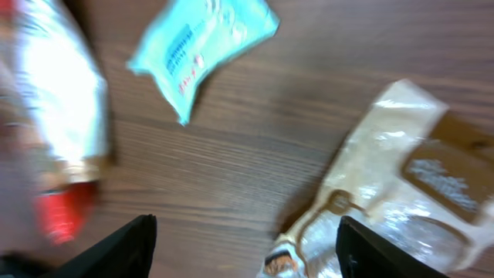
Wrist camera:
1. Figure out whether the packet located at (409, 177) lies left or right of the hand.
Right.
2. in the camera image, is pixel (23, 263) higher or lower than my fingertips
Lower.
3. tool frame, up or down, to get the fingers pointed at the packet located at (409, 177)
Down.
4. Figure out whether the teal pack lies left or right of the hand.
Left.
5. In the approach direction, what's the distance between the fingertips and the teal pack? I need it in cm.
Approx. 14.8 centimeters.
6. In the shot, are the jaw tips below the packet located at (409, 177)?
Yes.
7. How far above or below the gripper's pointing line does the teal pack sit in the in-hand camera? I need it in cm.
6.6 centimeters up.
